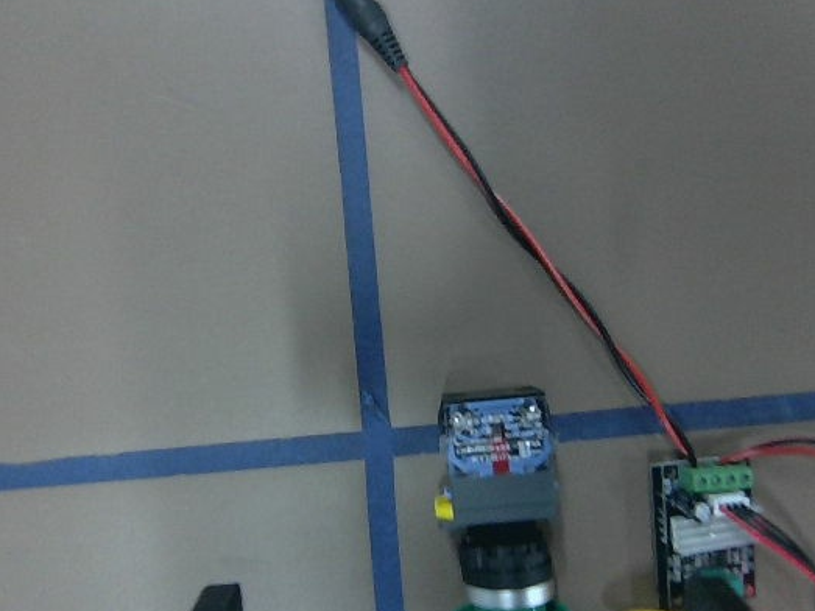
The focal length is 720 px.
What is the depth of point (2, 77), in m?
0.253
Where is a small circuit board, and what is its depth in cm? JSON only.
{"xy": [697, 544], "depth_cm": 24.2}
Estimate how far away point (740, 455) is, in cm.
24.9
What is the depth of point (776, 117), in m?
0.246
